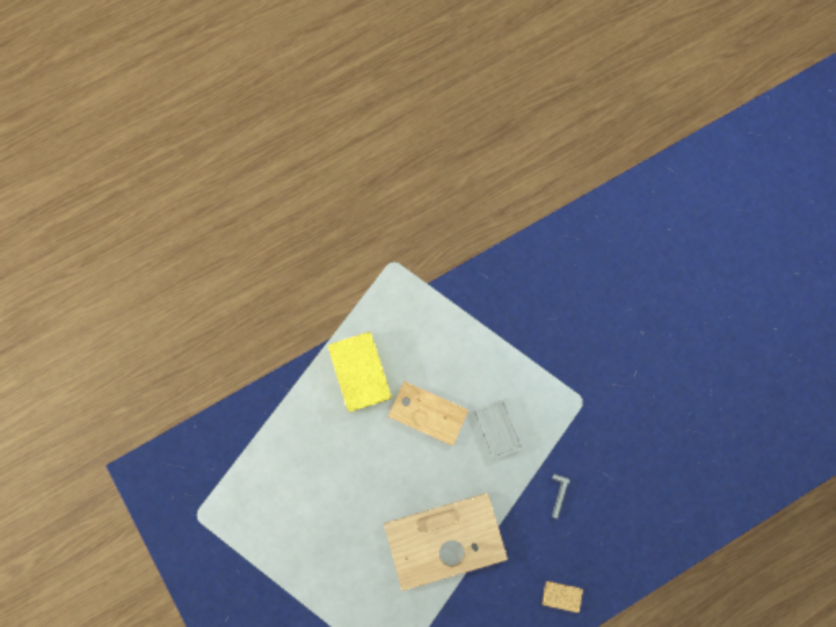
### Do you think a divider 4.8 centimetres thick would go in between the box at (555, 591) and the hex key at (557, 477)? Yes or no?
yes

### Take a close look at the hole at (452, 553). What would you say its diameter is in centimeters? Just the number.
3.9

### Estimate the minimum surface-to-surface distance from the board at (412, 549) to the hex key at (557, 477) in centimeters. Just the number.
8.4

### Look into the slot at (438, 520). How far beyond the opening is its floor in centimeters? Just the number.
0.8

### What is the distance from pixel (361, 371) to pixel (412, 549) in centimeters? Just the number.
27.5

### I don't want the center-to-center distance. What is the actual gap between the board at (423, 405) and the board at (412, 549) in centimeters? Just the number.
8.1

